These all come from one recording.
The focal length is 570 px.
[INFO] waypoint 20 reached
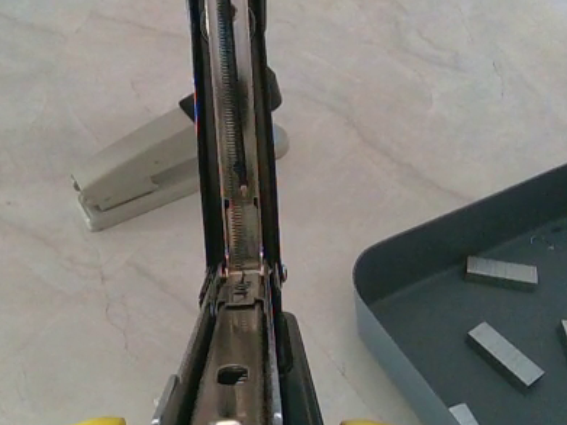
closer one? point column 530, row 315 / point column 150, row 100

The nearer one is point column 530, row 315.

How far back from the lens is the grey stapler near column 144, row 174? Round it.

Somewhere near 14 inches.

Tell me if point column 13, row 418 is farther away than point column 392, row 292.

No.

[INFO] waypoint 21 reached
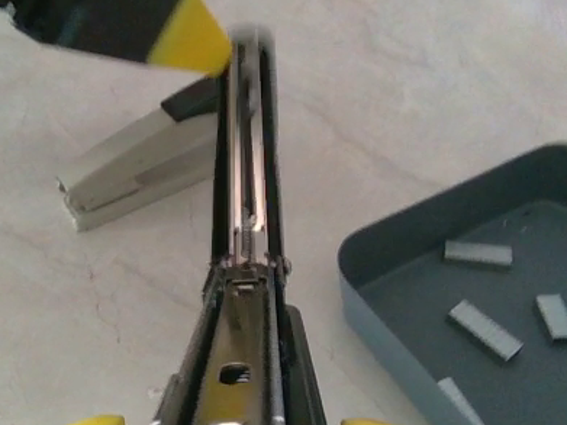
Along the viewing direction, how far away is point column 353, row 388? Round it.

Close to 11 inches.

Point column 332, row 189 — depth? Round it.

It's roughly 15 inches from the lens.

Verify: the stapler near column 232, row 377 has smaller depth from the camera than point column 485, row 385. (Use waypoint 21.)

Yes.

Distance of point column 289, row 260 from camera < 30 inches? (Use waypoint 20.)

Yes.

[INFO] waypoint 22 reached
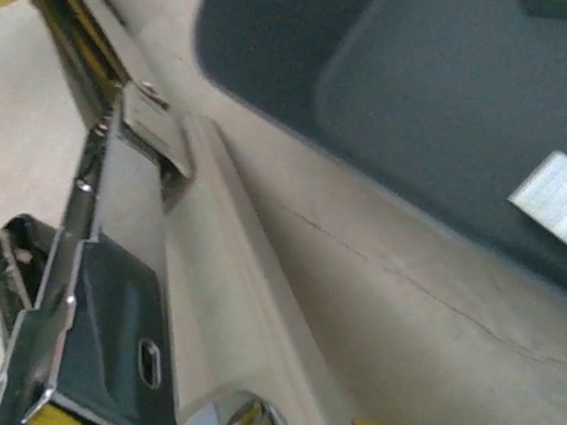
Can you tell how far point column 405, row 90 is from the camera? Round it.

Maybe 6 inches.

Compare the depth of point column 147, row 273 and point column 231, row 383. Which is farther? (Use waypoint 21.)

Point column 147, row 273, by depth.

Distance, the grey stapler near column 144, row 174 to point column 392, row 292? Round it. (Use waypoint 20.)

My estimate is 7 inches.

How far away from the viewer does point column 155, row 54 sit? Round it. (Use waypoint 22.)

Point column 155, row 54 sits about 9 inches away.

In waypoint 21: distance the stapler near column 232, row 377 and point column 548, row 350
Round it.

It's about 10 inches.

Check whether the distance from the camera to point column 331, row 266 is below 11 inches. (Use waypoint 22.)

Yes.

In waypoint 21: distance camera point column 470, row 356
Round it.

The depth is 12 inches.

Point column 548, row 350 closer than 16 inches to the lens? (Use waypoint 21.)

Yes.

